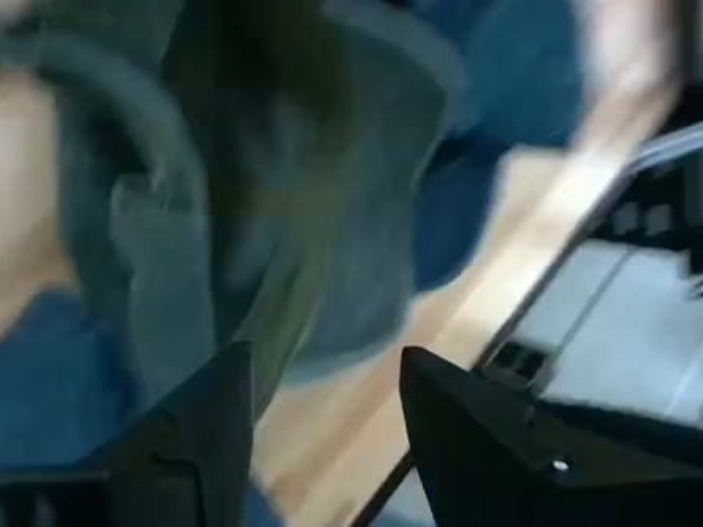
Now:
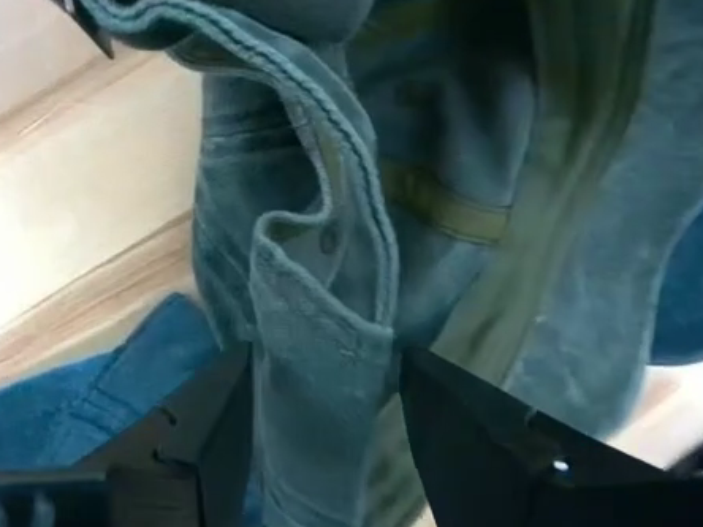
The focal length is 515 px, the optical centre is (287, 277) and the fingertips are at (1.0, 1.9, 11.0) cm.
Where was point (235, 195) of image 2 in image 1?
[88, 189]
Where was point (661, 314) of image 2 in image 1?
[416, 251]
